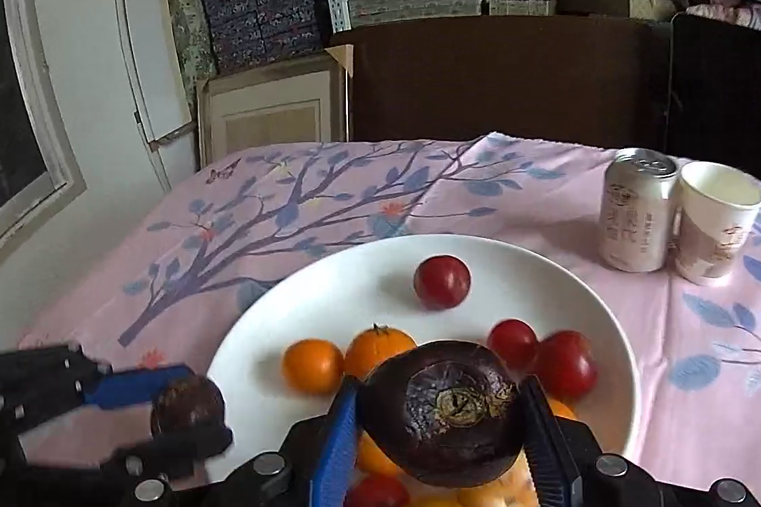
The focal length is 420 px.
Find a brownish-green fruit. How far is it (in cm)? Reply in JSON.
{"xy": [437, 407], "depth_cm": 10.5}
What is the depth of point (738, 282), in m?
0.290
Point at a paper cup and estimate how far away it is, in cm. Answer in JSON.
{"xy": [719, 220], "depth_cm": 25.5}
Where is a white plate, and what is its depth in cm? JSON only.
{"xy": [358, 287], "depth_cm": 32.0}
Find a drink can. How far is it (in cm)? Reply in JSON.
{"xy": [641, 177], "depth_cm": 27.8}
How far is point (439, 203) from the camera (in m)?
0.435
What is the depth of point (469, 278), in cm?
29.4
